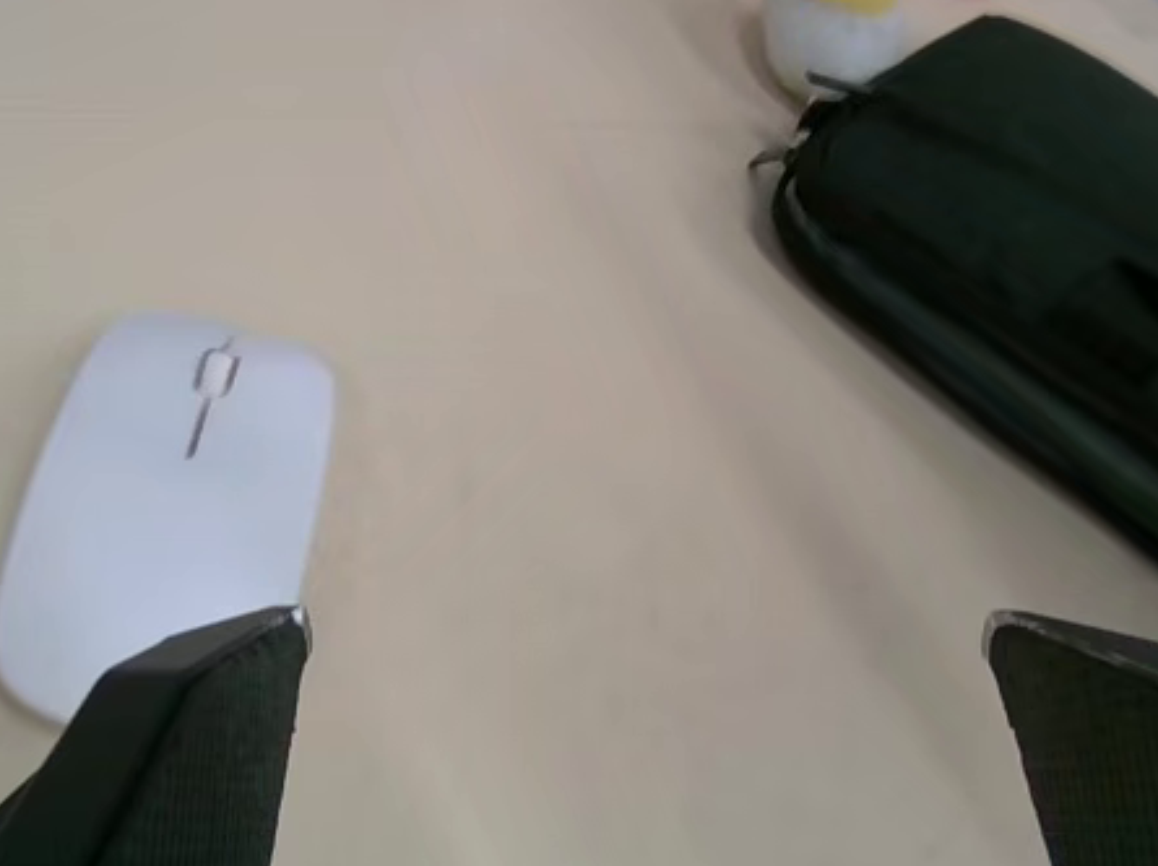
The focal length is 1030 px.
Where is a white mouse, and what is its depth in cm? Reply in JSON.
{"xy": [175, 490], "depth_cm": 21.7}
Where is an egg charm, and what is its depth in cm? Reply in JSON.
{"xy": [836, 24], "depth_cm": 43.7}
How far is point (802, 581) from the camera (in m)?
0.28
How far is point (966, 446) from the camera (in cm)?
34.0
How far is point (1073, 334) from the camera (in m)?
0.34
